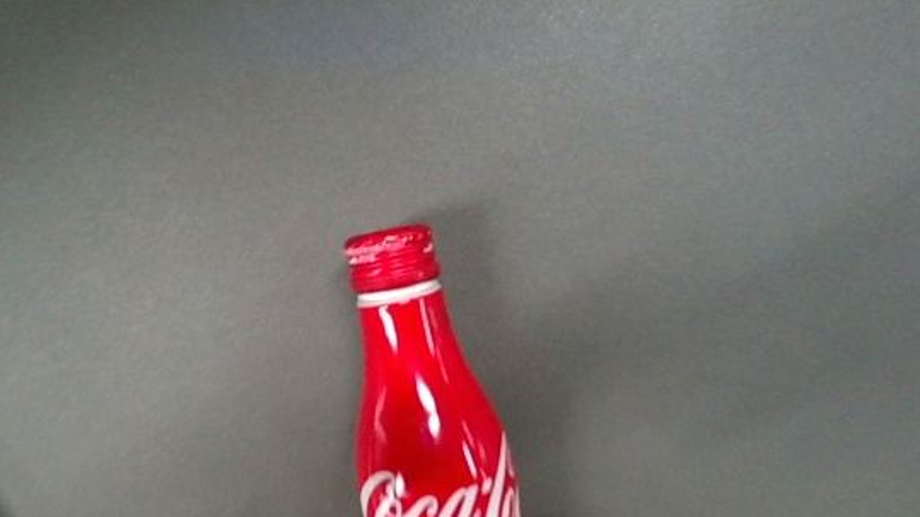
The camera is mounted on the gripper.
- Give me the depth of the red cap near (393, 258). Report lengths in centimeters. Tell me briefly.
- The estimated depth of the red cap near (393, 258) from the camera is 19.0 centimeters.
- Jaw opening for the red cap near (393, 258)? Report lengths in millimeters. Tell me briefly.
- For the red cap near (393, 258), the width is 17 millimeters.
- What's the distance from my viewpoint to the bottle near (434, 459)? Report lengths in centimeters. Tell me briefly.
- Relative to the camera, the bottle near (434, 459) sits at a depth of 19.1 centimeters.
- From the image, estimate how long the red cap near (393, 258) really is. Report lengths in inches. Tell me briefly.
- From one end to the other, the red cap near (393, 258) is roughly 1.0 inches.
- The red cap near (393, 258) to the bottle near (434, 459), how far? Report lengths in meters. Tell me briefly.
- The Euclidean distance from the red cap near (393, 258) to the bottle near (434, 459) measures 0.059 meters.
